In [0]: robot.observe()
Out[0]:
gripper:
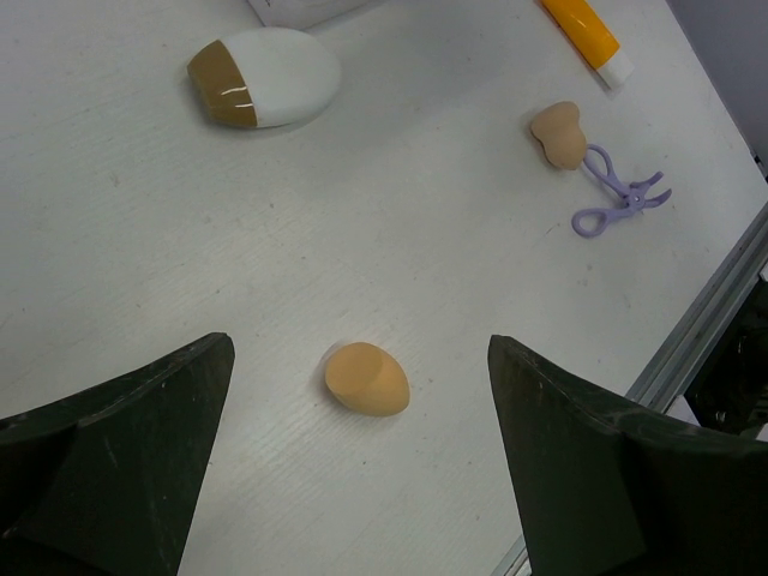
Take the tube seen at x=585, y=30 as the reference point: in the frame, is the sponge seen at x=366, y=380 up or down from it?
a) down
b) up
a) down
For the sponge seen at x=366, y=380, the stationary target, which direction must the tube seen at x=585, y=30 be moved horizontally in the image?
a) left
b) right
a) left
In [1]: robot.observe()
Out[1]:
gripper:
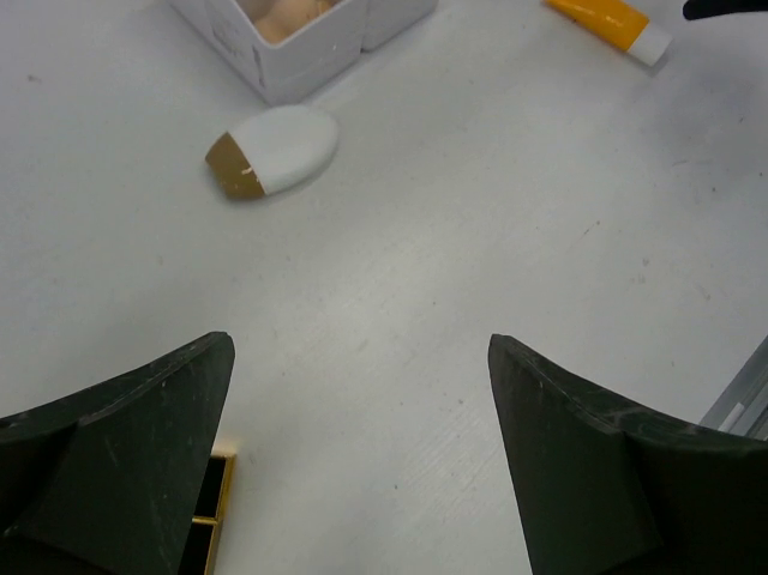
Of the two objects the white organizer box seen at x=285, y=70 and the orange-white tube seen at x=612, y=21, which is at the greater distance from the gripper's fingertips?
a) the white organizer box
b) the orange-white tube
b) the orange-white tube
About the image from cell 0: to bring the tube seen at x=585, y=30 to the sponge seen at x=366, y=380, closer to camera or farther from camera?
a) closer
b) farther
a) closer
